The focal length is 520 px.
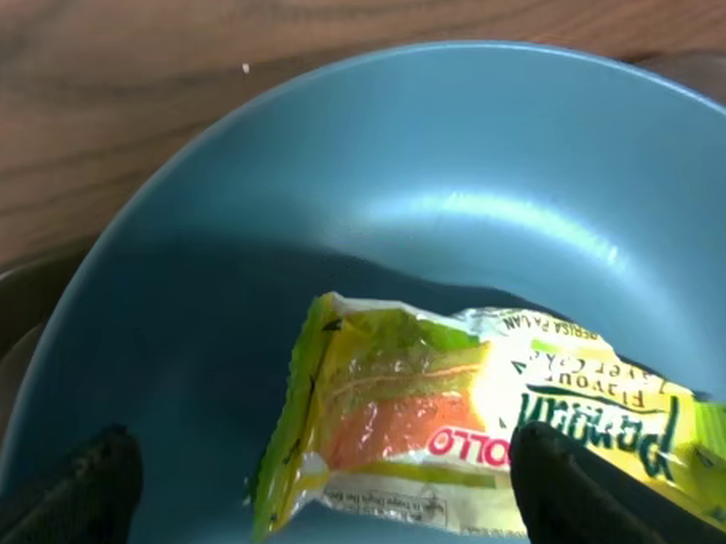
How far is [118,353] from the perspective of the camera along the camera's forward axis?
0.113 meters

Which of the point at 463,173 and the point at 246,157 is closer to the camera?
the point at 246,157

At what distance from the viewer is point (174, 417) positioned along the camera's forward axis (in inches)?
5.14

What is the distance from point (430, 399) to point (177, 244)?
2.69 inches

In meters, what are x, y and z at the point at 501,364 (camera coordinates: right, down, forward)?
(0.034, 0.023, 0.132)

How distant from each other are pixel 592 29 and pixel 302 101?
14.2 cm

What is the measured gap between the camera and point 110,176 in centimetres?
15.5

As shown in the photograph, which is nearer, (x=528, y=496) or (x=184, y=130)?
(x=528, y=496)

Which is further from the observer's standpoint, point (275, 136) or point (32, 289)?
point (32, 289)

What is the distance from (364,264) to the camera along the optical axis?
5.99 inches

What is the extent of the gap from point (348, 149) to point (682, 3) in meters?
0.170

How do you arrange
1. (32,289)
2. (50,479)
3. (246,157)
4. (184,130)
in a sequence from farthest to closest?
(184,130)
(32,289)
(246,157)
(50,479)

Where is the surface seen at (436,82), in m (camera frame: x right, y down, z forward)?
(0.018, -0.047, 0.130)

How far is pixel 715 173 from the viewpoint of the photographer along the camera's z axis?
13.7 centimetres

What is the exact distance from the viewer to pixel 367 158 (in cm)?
13.8

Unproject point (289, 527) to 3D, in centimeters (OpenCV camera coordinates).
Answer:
(-1.9, 6.6, 13.3)

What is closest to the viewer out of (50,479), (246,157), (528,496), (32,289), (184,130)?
(50,479)

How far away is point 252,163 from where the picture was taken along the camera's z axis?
0.120 meters

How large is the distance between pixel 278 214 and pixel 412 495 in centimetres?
7.5

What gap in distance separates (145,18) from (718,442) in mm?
216

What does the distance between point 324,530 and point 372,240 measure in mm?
79

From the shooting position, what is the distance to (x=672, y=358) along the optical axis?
156 mm

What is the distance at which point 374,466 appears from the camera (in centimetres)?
11.4
